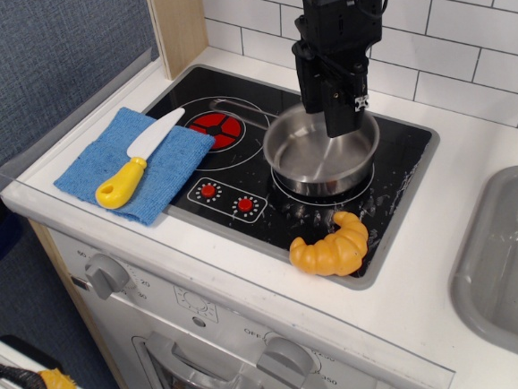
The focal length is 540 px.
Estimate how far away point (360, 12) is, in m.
0.358
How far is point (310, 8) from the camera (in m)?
0.357
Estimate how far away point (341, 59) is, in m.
0.355
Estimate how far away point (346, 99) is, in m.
0.363
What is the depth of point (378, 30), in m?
0.371
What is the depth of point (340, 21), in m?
0.357
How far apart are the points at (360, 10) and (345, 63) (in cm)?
3.8
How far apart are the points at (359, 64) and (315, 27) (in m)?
0.041
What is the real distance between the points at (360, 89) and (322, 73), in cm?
5.1
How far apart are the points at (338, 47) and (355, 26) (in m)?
0.018
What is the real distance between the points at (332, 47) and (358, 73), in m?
0.037
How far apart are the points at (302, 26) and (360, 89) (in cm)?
8.2
